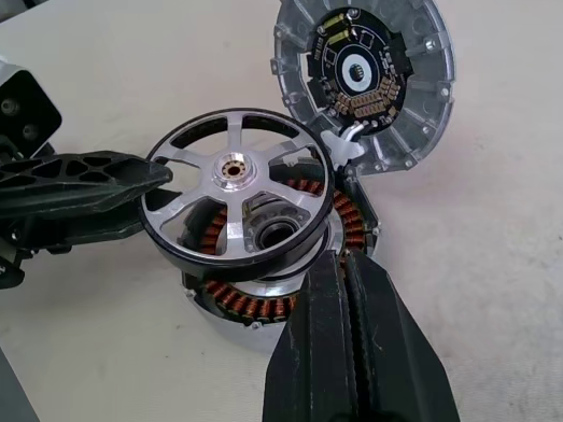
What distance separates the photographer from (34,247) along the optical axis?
7.30 inches

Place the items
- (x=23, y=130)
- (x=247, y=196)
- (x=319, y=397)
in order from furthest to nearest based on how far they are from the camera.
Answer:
1. (x=23, y=130)
2. (x=247, y=196)
3. (x=319, y=397)

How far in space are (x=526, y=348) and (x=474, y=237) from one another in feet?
0.18

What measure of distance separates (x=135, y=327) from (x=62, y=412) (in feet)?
0.15

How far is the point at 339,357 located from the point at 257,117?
0.388 feet

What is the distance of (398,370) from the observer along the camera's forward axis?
0.213ft

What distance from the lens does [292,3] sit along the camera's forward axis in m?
0.17

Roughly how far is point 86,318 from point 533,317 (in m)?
0.20

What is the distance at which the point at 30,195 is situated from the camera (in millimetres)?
160

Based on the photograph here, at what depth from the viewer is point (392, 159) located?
178 mm

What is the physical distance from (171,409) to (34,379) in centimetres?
7.1

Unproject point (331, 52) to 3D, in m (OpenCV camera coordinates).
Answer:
(0.021, -0.068, 0.179)

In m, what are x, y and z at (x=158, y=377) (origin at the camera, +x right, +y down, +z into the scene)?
(-0.054, 0.073, 0.190)

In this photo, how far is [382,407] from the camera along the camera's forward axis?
0.06 metres

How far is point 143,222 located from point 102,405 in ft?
0.29

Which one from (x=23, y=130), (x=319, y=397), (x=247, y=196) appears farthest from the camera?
(x=23, y=130)

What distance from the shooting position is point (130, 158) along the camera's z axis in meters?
0.16

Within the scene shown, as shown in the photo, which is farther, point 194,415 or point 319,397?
point 194,415

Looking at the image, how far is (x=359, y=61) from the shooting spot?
0.17 meters

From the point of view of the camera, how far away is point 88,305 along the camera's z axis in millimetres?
222

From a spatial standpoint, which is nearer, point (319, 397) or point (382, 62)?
point (319, 397)

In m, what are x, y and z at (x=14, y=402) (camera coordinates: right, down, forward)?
(-0.114, 0.082, 0.186)

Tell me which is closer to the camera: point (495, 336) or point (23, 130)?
point (495, 336)
